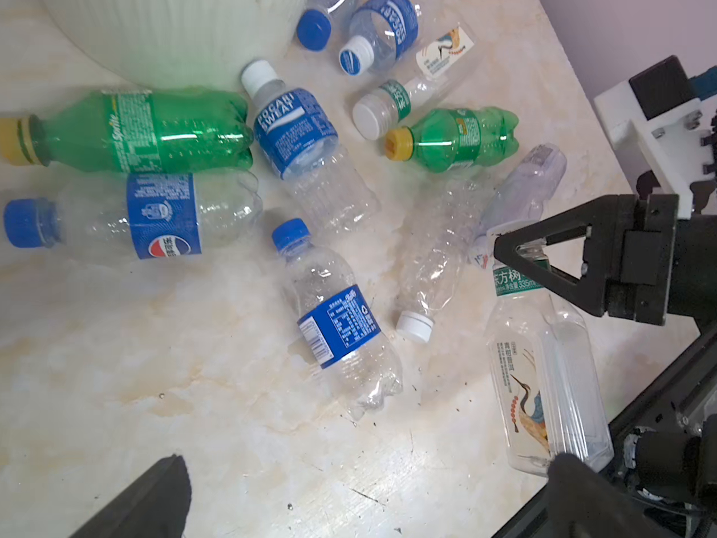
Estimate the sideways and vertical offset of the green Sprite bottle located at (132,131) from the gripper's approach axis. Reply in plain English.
To line the gripper up with the green Sprite bottle located at (132,131) in its own frame, it should move 0.156 m left and 0.045 m up.
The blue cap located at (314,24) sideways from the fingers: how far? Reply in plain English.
The side offset from the fingertips to the blue cap located at (314,24) works out to 0.044 m left.
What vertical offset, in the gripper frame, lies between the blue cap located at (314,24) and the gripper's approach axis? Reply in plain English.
In the gripper's frame, the blue cap located at (314,24)'s up/down displacement from the approach line is 0.114 m up.
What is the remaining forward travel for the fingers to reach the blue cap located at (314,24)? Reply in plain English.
For the fingertips to be even with the blue cap located at (314,24), the arm must advance 0.371 m.
